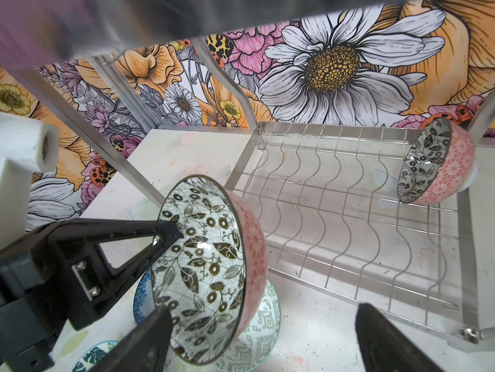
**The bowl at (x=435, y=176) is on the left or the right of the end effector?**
Right

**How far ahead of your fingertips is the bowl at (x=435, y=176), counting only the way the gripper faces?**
167 millimeters

